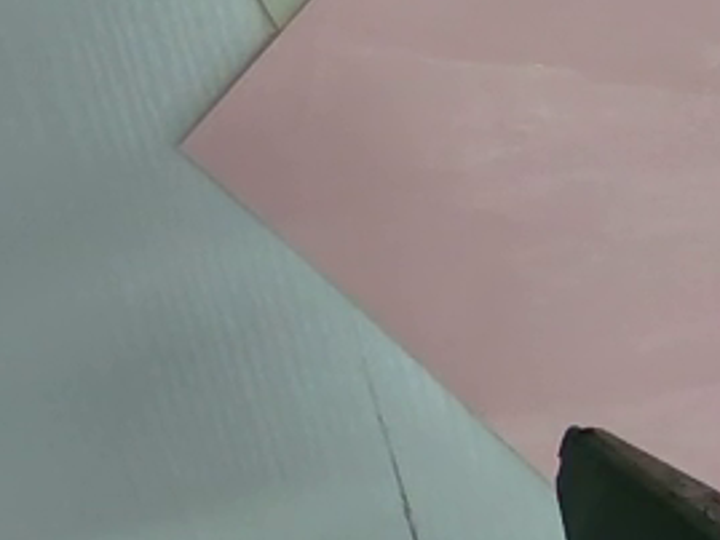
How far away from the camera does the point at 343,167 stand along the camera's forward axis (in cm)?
24.1

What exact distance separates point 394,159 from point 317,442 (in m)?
0.07

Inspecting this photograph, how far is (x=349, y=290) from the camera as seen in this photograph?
0.25m

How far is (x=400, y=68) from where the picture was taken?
237 mm

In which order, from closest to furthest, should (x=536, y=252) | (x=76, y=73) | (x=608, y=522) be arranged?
(x=608, y=522) < (x=76, y=73) < (x=536, y=252)

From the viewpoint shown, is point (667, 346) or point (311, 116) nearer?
point (311, 116)

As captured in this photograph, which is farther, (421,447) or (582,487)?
(421,447)

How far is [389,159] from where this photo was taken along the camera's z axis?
0.794ft

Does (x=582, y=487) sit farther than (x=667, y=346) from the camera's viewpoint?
No

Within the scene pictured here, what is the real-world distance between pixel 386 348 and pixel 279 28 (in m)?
0.08

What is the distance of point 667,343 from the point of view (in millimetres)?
263

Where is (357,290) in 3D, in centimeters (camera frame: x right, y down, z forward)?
(-0.1, 0.5, 24.9)

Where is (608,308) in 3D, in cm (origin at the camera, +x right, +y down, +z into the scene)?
(5.9, 1.0, 25.8)

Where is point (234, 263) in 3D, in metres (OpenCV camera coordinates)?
(-0.030, -0.001, 0.244)

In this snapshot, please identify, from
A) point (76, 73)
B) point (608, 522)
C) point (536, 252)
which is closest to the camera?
point (608, 522)

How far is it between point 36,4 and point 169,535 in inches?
5.18

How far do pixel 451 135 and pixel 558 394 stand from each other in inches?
2.76

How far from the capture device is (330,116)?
0.24m

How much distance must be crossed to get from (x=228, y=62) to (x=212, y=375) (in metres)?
0.07

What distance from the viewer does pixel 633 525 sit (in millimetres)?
122

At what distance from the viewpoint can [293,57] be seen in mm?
233

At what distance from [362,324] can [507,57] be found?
0.07 meters

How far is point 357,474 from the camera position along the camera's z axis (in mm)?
262
